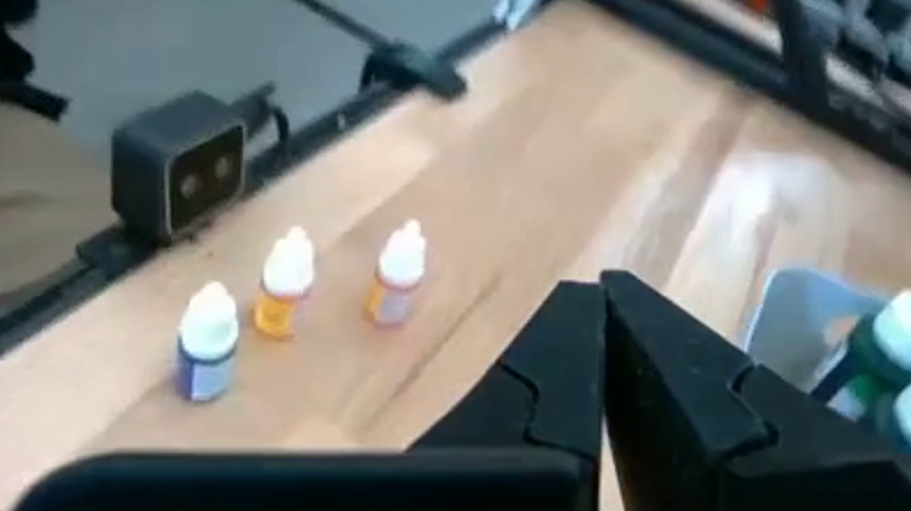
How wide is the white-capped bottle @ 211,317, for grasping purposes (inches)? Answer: 0.7 inches
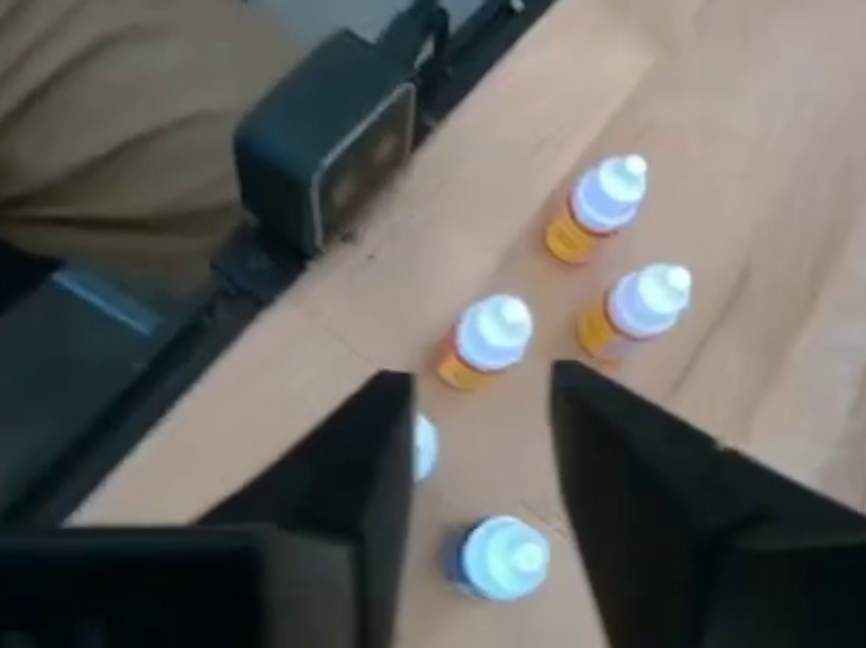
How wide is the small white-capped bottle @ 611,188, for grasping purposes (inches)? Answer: 0.7 inches
